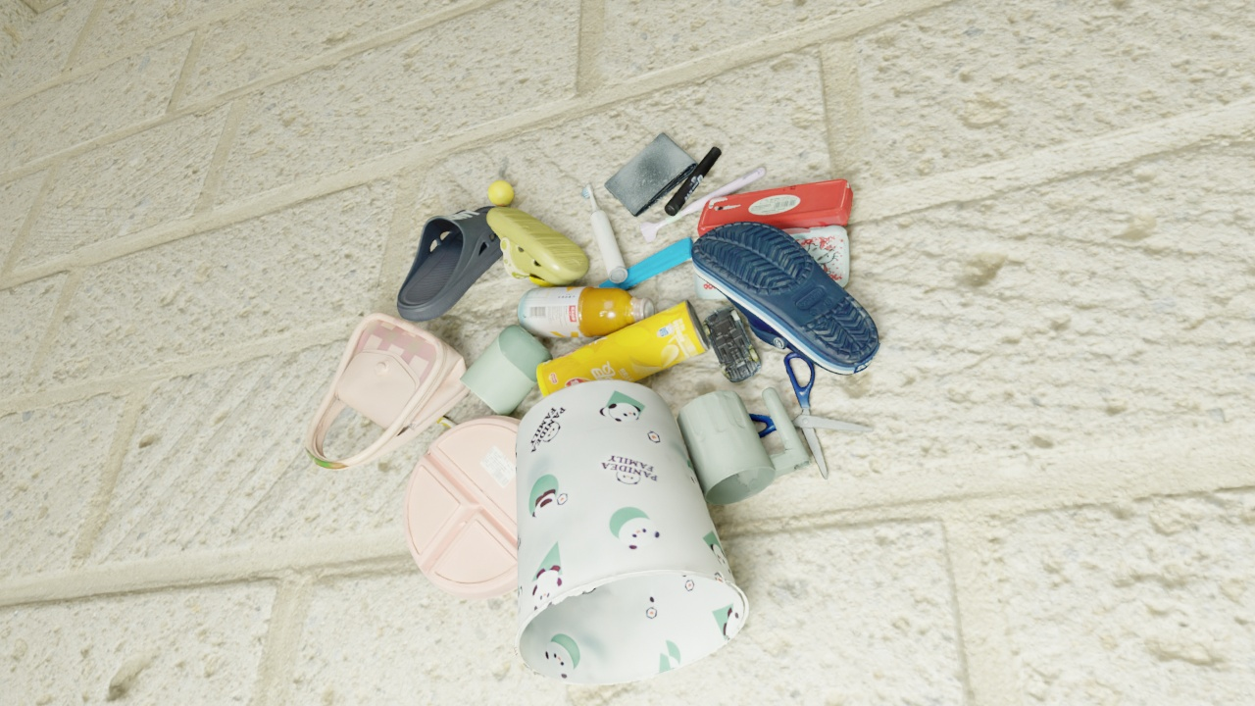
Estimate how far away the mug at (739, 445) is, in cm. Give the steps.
Edges: (690, 457), (792, 420)
Actual size across the line of sight ≈ 12.1 cm
Size in the image = sqrt((792 - 690)^2 + (457 - 420)^2) = 109 px
Focal length ≈ 900 px
Distance from the camera = focal length * actual size / size in the image = 900 * 12.1 / 109 = 99.9 cm
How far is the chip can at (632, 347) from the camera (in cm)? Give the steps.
Edges: (540, 393), (701, 322)
Actual size across the line of sight ≈ 22.2 cm
Size in the image = sqrt((701 - 540)^2 + (393 - 322)^2) = 176 px
Distance from the camera = focal length * actual size / size in the image = 900 * 22.2 / 176 = 113.5 cm
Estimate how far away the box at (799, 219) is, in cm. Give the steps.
Edges: (696, 228), (851, 210)
Actual size across the line of sight ≈ 19.9 cm
Size in the image = sqrt((851 - 696)^2 + (228 - 210)^2) = 156 px
Distance from the camera = focal length * actual size / size in the image = 900 * 19.9 / 156 = 114.8 cm
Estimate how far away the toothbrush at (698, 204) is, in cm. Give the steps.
Edges: (642, 235), (765, 173)
Actual size across the line of sight ≈ 19.1 cm
Size in the image = sqrt((765 - 642)^2 + (235 - 173)^2) = 138 px
Distance from the camera = focal length * actual size / size in the image = 900 * 19.1 / 138 = 124.6 cm
